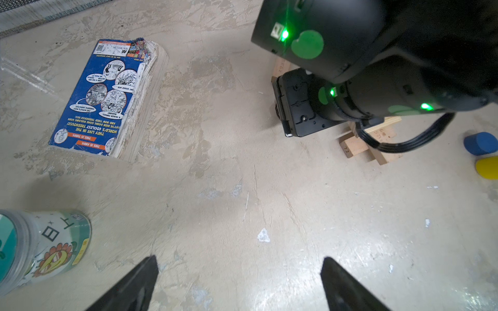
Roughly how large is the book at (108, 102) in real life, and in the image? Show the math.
Real size ≈ 19.7 cm
Edge pixels: (91, 153), (130, 40)
Size in pixels = √((130 − 91)² + (153 − 40)²) = 120 px
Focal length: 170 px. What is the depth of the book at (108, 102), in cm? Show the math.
Depth = focal length × real size ÷ size in pixels = 170 × 19.7 ÷ 120 = 27.9 cm
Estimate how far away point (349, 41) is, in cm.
8.2
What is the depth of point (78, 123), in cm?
27.4
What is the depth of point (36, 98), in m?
0.324
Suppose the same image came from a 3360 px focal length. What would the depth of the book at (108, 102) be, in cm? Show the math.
Depth = focal length × real size ÷ size in pixels = 3360 × 19.7 ÷ 120 = 551.6 cm
